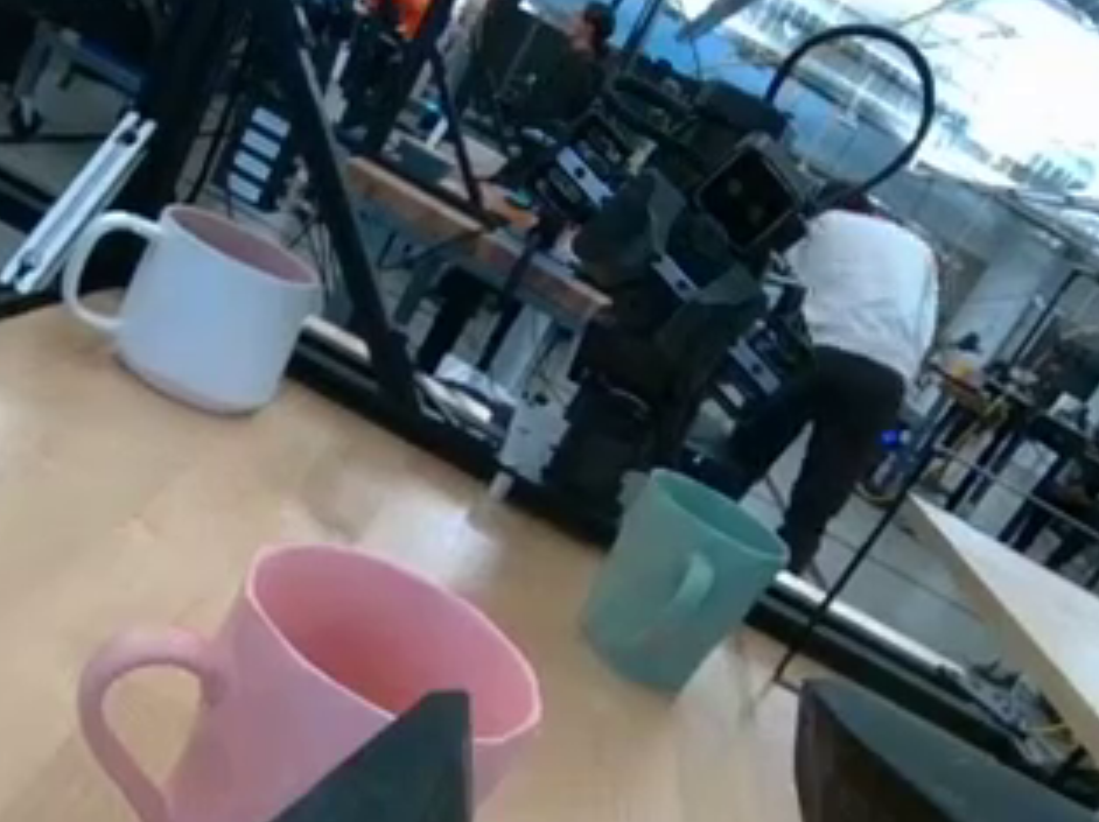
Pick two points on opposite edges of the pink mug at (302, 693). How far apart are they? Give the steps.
Physical size ≈ 12.0 cm
Edge pixels: (96, 757), (500, 633)
Size in pixels = sqrt((500 - 96)^2 + (757 - 633)^2) = 423 px
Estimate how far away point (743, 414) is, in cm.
64.3
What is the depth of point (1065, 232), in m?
4.561
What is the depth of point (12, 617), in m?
0.395
